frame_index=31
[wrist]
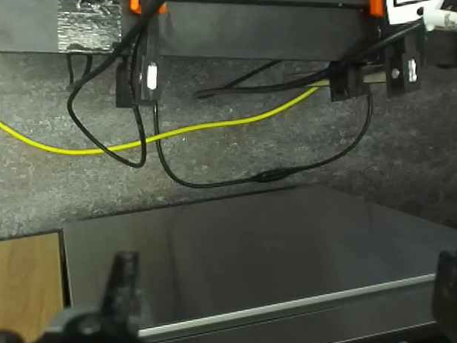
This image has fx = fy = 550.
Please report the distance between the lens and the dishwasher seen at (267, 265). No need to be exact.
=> 77 cm
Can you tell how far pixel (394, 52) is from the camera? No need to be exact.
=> 50 cm
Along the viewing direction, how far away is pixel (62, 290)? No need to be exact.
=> 82 cm
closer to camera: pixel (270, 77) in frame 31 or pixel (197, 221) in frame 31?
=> pixel (197, 221) in frame 31
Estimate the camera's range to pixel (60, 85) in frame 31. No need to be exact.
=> 119 cm
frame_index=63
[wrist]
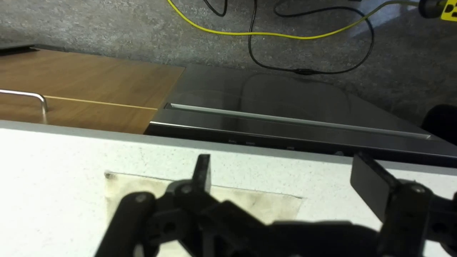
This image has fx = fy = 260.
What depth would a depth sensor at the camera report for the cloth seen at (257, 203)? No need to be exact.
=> 40 cm
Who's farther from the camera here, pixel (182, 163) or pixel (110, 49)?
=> pixel (110, 49)
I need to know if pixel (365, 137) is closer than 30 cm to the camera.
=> no
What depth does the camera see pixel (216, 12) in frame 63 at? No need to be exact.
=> 111 cm
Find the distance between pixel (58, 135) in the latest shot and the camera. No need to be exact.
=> 35 cm
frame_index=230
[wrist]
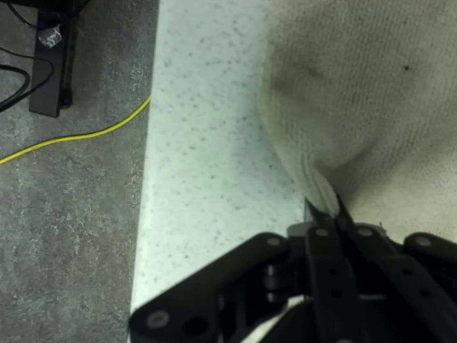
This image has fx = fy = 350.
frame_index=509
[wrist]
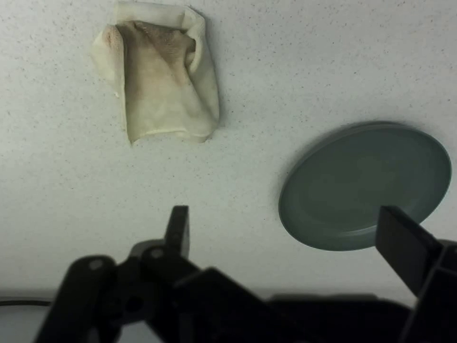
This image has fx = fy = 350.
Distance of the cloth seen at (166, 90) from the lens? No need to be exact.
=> 42 cm
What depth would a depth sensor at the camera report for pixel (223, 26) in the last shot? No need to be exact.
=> 40 cm
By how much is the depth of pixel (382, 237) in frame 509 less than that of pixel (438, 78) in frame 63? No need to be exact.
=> 109 cm
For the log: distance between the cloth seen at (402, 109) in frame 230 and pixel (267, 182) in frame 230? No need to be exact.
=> 7 cm
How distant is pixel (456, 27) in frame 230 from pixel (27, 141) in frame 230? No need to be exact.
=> 105 cm
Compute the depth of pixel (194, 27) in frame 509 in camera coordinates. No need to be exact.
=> 39 cm
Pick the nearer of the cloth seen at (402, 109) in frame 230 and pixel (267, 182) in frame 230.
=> the cloth seen at (402, 109) in frame 230
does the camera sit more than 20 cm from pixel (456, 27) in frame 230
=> no
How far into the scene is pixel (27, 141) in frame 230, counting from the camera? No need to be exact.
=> 97 cm
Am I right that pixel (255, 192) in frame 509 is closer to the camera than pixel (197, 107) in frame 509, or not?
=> no
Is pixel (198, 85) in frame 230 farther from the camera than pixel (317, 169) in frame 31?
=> no
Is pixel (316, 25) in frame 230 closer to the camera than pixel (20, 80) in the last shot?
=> yes
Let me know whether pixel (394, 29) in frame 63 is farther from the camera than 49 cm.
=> yes
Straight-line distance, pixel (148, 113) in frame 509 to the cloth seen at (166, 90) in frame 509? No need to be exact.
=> 4 cm
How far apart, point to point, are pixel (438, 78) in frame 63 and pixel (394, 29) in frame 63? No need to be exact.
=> 34 cm
